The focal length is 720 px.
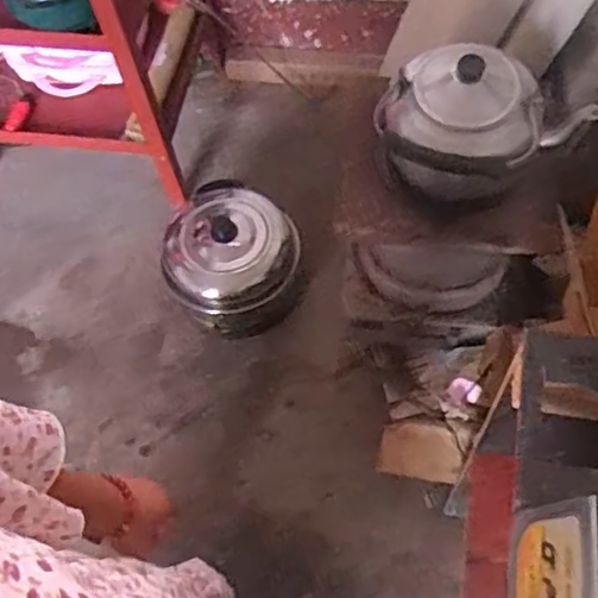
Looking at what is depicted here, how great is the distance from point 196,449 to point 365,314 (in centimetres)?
44.3

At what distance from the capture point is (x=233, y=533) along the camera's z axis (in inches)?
55.28

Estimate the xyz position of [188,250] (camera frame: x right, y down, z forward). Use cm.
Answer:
(-22.5, -9.9, 147.1)

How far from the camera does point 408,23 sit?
5.023ft

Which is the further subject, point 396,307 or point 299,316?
point 299,316

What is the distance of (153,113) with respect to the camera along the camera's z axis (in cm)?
152.3

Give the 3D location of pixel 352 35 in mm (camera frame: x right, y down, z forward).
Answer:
(125, -617, 1672)

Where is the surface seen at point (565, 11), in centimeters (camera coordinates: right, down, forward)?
(41.4, -44.7, 111.0)

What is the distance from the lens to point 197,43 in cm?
169.7

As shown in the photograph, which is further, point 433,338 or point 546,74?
point 433,338

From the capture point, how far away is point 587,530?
1.766ft

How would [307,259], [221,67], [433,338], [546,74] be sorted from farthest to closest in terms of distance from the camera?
[221,67]
[307,259]
[433,338]
[546,74]

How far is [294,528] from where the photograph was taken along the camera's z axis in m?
1.40

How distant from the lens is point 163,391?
5.015ft

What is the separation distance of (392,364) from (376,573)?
15.29 inches

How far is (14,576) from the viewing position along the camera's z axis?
0.878 ft

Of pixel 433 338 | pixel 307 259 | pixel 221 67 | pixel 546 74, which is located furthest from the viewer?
pixel 221 67

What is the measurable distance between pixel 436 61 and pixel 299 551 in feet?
3.00

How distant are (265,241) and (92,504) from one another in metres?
0.85

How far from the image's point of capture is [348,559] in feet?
4.49

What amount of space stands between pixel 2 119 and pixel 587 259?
4.188 feet

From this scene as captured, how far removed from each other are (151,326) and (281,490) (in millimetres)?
466
